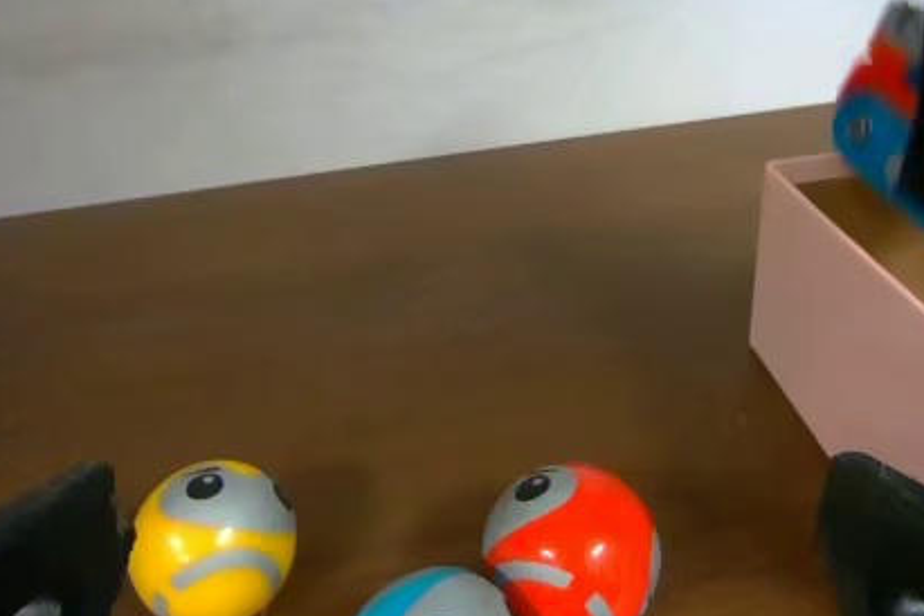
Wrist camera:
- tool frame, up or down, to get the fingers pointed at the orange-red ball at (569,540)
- Down
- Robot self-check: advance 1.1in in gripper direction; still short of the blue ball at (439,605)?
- Yes
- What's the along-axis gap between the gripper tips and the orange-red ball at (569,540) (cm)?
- 9.0cm
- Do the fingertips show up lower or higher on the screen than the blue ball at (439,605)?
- Higher
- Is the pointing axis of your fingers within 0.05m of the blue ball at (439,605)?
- No
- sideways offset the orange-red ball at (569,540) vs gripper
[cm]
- Right: 2.8cm
